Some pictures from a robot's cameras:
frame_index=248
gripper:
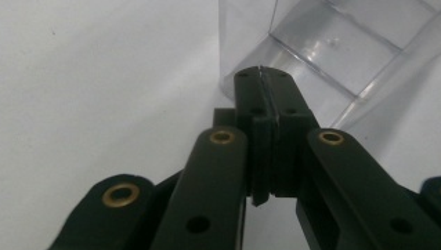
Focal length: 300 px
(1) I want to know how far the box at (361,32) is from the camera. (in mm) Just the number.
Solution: 157
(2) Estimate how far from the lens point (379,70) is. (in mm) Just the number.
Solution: 149
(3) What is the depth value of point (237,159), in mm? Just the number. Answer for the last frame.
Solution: 74
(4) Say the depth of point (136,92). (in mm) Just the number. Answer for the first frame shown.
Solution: 146
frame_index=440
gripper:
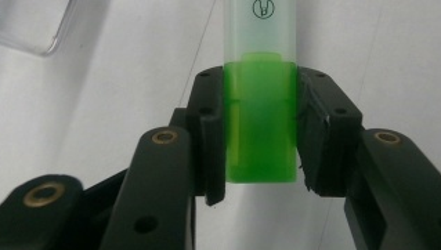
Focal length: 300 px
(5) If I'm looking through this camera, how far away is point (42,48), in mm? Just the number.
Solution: 185
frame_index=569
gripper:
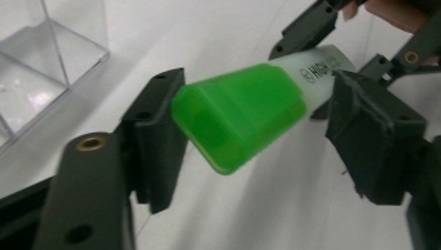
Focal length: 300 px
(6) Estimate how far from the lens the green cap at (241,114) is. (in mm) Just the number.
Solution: 84
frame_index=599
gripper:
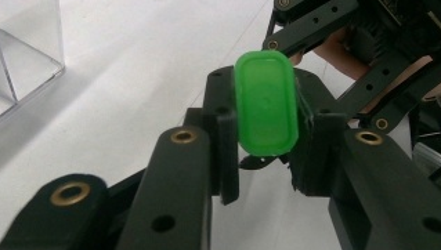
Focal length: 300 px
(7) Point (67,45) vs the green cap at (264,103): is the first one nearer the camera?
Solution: nope
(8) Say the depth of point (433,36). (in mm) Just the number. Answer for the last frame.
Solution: 128
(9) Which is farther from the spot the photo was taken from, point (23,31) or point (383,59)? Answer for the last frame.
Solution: point (23,31)
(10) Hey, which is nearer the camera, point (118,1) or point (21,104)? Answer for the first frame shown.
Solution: point (21,104)
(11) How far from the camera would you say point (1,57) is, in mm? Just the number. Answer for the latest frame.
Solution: 157
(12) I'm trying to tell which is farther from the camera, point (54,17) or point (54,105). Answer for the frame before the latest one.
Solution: point (54,105)
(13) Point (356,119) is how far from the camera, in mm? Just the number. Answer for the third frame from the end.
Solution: 74
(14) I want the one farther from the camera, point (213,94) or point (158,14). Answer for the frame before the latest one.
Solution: point (158,14)
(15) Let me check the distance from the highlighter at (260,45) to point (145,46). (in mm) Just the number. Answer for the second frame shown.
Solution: 107
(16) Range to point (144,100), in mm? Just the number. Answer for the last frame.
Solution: 216
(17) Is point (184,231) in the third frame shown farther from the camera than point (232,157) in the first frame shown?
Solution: yep
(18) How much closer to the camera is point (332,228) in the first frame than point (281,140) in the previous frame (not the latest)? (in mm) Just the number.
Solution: 133
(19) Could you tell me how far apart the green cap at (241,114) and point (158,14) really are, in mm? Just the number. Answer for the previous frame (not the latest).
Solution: 195
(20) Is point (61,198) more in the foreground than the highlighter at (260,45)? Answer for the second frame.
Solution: yep
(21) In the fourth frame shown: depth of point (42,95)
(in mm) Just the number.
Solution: 194
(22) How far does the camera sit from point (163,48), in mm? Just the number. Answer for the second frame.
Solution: 174
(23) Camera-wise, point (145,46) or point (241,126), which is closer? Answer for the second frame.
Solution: point (241,126)
